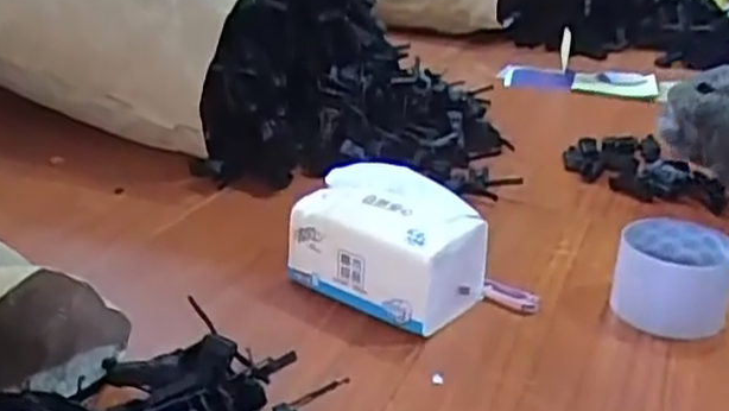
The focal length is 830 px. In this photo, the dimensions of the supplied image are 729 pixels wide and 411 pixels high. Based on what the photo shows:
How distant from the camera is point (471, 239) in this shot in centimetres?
61.3

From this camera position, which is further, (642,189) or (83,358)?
(642,189)

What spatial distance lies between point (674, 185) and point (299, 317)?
17.49 inches

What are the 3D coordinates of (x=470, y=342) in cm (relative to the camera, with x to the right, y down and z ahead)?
(7.6, 9.9, 60.2)

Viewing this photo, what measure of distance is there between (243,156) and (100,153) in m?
0.175

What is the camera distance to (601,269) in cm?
71.2

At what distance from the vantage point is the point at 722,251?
65.0 cm

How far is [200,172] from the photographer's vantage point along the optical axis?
0.836m

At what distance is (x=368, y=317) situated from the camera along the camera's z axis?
0.624 meters

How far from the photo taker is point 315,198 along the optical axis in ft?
2.123

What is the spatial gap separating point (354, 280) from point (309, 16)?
1.250 feet

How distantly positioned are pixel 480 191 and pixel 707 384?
1.030 ft

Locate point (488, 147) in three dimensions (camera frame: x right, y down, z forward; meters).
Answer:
(0.140, -0.065, 0.945)

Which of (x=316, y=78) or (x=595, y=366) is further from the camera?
(x=316, y=78)

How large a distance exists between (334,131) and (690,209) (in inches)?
14.42

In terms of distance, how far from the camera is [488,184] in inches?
33.24

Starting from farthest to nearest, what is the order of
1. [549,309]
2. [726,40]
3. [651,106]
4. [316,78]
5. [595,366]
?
[726,40] → [651,106] → [316,78] → [549,309] → [595,366]

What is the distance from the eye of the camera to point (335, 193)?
0.643 m

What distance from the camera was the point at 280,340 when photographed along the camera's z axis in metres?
0.598

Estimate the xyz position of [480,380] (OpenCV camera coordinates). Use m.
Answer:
(0.078, 0.118, 0.565)

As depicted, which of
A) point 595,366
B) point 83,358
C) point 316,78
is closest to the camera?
point 83,358

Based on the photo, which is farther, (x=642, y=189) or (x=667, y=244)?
(x=642, y=189)

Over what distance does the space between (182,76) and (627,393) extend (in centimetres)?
49.9
